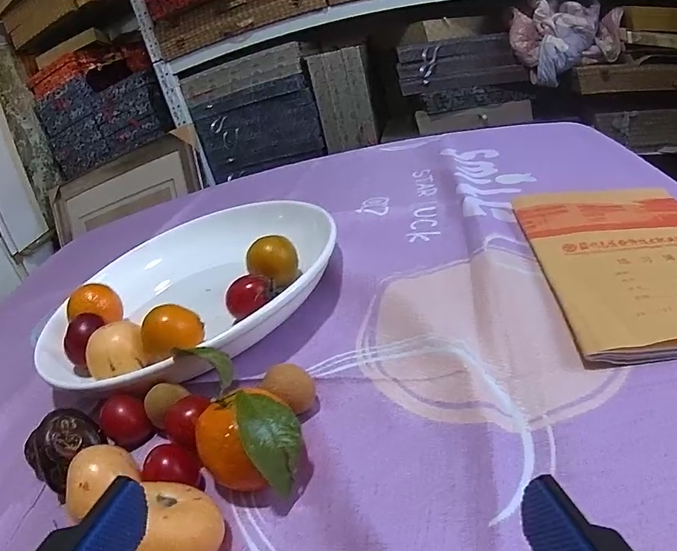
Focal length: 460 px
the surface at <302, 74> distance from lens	130.5 centimeters
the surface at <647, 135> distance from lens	107.7 centimeters
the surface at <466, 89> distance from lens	122.1 centimeters
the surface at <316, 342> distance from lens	27.4 centimeters
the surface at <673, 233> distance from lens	27.5 centimeters
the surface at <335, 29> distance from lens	131.2 centimeters
